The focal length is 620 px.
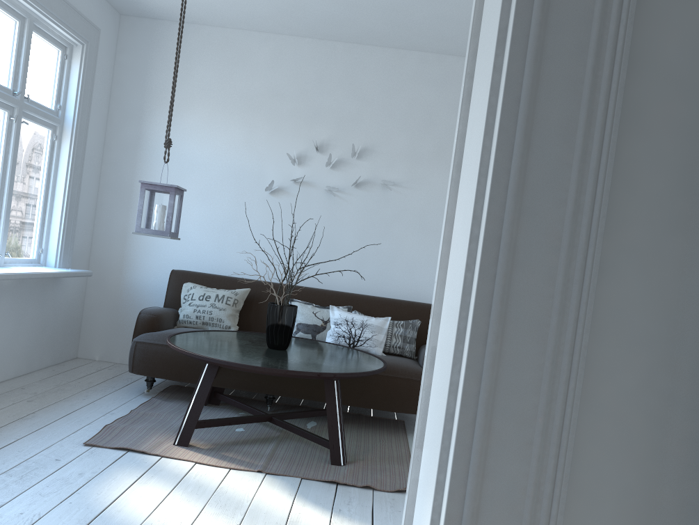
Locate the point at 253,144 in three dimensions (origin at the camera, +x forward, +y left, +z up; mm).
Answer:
(4993, 775, 951)

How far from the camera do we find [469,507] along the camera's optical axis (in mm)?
919

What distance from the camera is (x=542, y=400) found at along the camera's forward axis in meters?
0.92

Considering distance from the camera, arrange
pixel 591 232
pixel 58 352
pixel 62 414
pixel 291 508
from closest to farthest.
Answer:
pixel 591 232
pixel 291 508
pixel 62 414
pixel 58 352

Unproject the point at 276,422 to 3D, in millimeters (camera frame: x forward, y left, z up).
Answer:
(3616, 430, -944)

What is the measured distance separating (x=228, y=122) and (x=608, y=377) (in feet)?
14.6

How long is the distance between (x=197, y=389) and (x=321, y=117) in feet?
8.44

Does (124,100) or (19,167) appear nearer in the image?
(19,167)

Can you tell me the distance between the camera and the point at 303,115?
498 cm

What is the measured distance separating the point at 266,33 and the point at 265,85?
424 millimetres

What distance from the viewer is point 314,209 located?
4.97 meters

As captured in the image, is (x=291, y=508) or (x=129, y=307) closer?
(x=291, y=508)

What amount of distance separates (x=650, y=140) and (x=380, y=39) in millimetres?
4141

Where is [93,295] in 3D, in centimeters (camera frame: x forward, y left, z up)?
(504, 209, -27)

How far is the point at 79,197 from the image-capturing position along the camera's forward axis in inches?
181

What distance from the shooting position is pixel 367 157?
4962 millimetres

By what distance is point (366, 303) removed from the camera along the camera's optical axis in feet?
15.5

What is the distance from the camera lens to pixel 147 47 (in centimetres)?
502

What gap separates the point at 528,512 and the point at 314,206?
13.7 feet

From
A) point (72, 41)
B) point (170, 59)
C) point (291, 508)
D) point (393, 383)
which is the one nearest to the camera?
point (291, 508)

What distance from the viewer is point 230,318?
4.51m

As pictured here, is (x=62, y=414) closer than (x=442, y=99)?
Yes

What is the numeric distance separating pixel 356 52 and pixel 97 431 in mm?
3386
